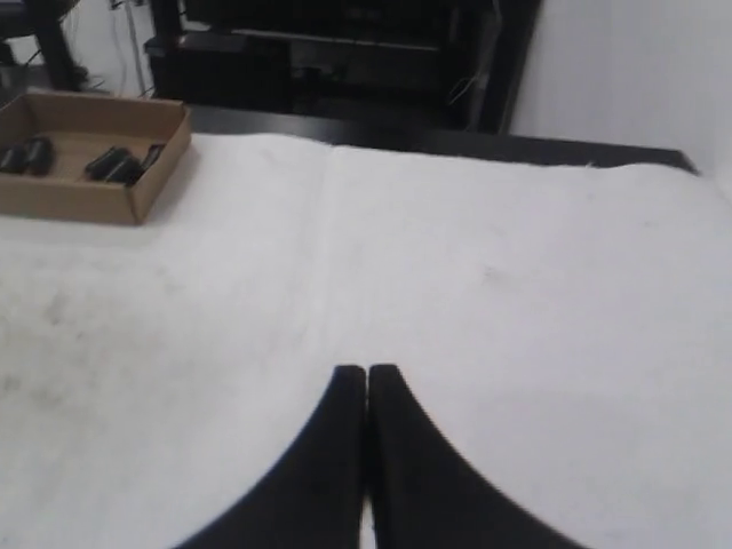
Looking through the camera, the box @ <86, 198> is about 42.8 centimeters away.
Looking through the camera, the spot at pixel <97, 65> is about 231.0 centimeters away.
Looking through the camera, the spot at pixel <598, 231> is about 48.7 centimeters away.
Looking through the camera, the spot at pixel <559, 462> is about 31.3 centimeters away.
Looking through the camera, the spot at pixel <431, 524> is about 6.4 centimeters away.
